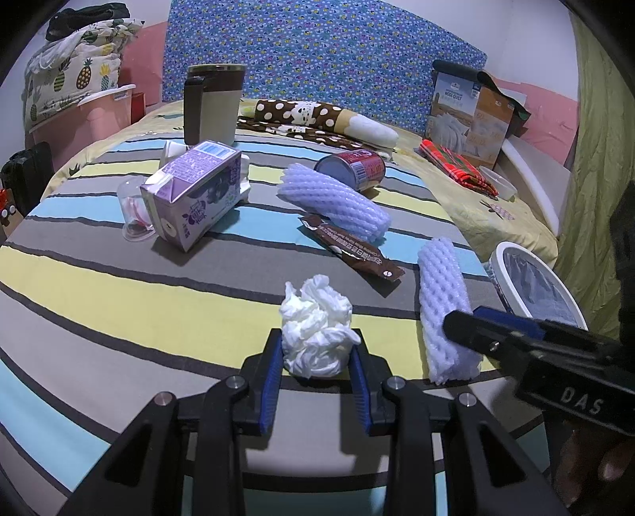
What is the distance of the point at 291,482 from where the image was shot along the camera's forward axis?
0.076m

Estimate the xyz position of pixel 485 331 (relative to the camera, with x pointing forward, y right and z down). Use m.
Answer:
(0.098, 0.085, 0.028)

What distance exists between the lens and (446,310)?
0.444 feet

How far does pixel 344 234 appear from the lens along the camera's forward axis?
19.2cm

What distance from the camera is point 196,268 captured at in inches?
5.87

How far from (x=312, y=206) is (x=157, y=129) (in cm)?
74.6

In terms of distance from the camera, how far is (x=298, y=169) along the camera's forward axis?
22.3 cm

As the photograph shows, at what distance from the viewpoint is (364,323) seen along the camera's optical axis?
0.146 meters

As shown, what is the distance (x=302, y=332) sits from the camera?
10.1cm

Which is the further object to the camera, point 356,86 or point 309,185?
point 356,86

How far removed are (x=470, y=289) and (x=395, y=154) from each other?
72.2cm

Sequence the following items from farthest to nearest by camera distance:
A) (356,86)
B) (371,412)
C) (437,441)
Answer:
(356,86)
(437,441)
(371,412)

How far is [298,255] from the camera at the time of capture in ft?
0.583

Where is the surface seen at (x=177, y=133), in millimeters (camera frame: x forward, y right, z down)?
(357, -262, -269)

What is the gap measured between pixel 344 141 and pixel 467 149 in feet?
2.524

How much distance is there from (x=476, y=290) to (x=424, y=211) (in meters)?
0.133

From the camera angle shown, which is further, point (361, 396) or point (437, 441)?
point (437, 441)

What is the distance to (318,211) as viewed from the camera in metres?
0.217

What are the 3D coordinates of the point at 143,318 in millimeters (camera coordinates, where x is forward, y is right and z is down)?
(114, -98, 25)

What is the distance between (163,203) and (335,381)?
13.9 centimetres

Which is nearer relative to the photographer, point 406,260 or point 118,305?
point 118,305

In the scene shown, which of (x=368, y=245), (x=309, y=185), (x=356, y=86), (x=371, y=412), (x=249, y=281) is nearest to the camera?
(x=371, y=412)

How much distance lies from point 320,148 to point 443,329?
0.359m
